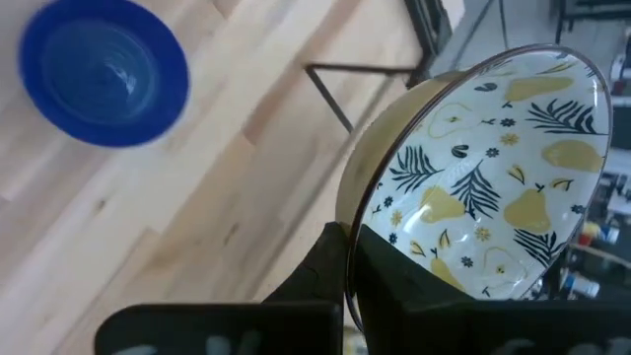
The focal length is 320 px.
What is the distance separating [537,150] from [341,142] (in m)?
0.386

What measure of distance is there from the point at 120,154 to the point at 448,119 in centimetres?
29.7

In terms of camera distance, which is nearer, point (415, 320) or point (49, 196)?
point (415, 320)

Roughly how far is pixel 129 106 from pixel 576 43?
4784mm

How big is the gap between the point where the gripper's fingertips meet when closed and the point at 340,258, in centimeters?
3.1

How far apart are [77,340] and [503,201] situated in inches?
15.79

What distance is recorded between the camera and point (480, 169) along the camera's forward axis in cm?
15.4

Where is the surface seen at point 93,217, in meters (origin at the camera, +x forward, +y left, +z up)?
(0.302, 0.213, -0.036)

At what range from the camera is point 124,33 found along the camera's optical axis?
0.910ft

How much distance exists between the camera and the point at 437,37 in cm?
61.5

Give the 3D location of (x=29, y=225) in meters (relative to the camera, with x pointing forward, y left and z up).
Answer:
(0.270, 0.245, -0.039)

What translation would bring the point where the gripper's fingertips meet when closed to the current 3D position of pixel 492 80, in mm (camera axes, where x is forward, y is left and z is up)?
(18, -60, 58)

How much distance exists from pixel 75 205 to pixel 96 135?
77 mm

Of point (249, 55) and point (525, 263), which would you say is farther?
point (249, 55)

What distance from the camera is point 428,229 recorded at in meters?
0.157

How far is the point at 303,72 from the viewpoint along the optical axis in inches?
17.09

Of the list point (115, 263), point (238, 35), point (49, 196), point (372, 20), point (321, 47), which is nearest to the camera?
point (49, 196)

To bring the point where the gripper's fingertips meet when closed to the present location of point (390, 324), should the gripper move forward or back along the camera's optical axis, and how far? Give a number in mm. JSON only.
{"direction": "back", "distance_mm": 44}

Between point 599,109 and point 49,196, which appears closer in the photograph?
point 599,109

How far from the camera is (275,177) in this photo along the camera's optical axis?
0.447 metres

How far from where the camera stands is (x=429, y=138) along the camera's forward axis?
14.0 centimetres

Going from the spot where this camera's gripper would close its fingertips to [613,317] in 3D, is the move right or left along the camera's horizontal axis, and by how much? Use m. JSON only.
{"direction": "right", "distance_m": 0.023}

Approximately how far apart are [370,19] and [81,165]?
43.4 cm

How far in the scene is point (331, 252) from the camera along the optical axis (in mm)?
82

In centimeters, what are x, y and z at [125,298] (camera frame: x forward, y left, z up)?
(34.3, 20.6, -12.8)

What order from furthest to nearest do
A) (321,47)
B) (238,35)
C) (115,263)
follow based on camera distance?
(321,47) > (238,35) > (115,263)

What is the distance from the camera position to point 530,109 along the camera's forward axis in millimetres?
136
